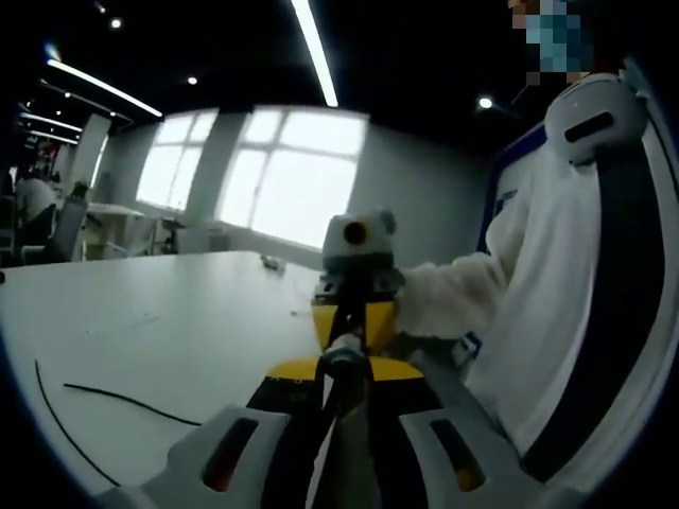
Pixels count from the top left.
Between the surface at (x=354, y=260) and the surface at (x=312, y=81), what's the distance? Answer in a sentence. That's roughly 9.5 ft.
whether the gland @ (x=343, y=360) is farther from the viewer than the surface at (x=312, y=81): no
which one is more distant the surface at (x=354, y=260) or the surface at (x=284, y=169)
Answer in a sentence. The surface at (x=284, y=169) is the farther one.
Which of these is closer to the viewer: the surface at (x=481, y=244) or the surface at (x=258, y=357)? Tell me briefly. The surface at (x=258, y=357).
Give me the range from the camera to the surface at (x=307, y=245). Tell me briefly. Approximately 8.4 ft.
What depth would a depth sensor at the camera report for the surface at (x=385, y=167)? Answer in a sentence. I'd estimate 7.8 ft.
